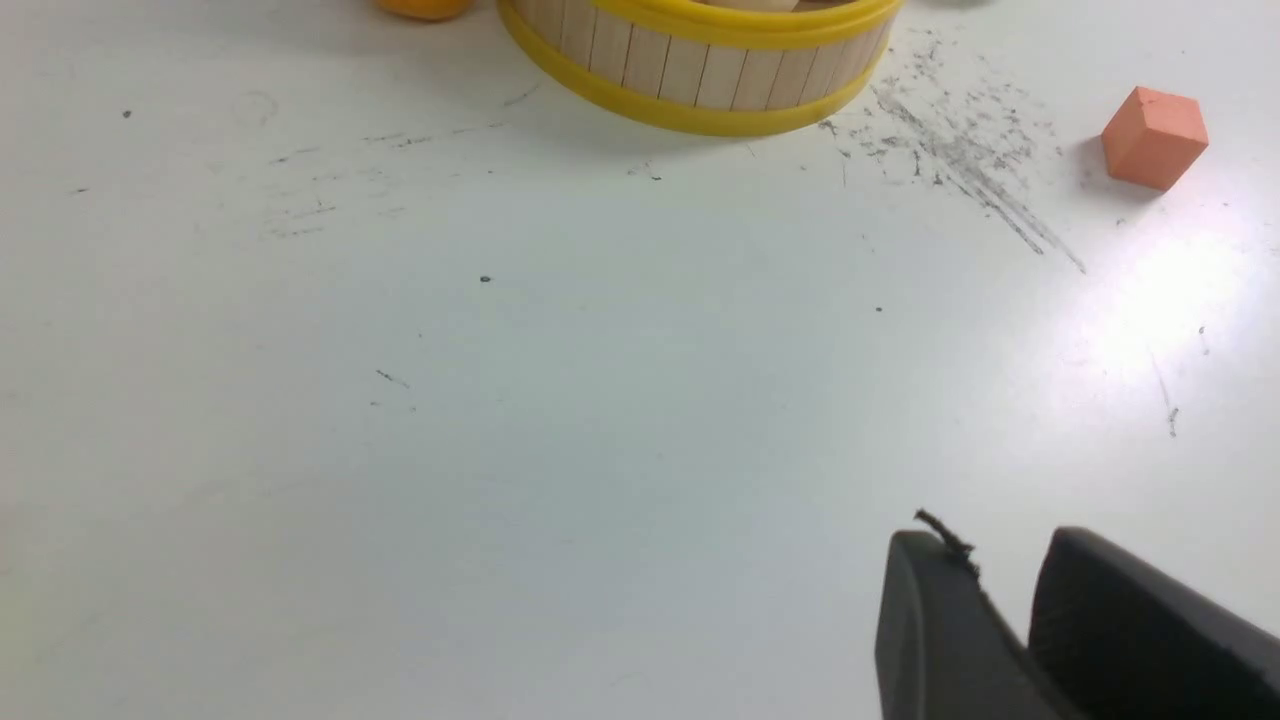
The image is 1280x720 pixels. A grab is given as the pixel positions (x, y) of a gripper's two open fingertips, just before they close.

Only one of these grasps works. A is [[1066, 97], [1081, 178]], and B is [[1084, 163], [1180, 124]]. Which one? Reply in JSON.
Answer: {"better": "B", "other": "misses"}

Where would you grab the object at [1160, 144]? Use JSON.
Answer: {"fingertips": [[1076, 133], [1207, 160]]}

